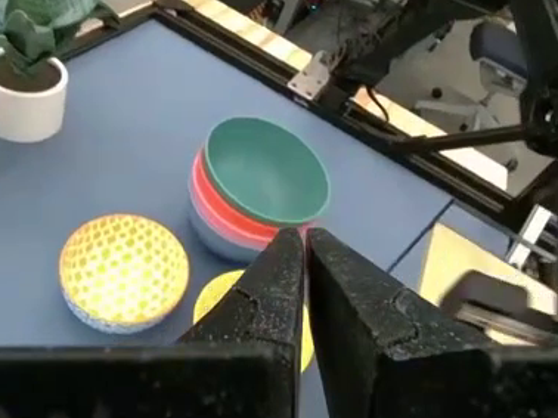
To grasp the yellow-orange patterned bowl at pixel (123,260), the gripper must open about 11.7cm.
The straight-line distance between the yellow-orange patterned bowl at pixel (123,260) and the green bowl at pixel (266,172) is 21.2cm.
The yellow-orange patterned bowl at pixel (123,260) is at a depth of 44.9cm.
